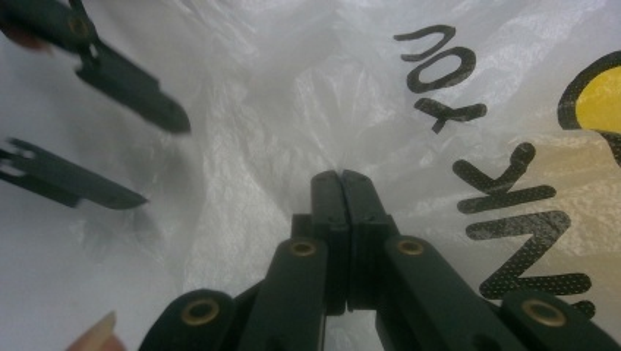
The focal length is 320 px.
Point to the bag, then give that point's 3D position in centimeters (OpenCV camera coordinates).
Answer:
(279, 94), at (-1.7, -4.5, 17.6)

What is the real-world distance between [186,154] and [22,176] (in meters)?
0.07

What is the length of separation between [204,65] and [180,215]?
0.296 ft

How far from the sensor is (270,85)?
0.586 ft

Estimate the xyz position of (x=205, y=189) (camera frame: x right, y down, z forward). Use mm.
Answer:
(-52, 7, 160)

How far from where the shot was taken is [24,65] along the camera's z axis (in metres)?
0.18

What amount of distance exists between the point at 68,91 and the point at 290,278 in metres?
0.19

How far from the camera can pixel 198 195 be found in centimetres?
15.9

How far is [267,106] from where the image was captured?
0.17m

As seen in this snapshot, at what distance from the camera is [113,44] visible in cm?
19.1

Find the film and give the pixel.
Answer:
[334, 116]

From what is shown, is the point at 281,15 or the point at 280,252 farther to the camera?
the point at 281,15

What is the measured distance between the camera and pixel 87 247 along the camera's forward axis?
0.466 feet

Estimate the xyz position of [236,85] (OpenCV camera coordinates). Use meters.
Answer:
(-0.042, -0.051, 0.181)

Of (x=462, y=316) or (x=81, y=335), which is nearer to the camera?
(x=462, y=316)

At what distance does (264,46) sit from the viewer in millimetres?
190

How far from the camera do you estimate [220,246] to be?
0.14 metres

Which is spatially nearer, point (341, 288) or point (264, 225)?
point (341, 288)
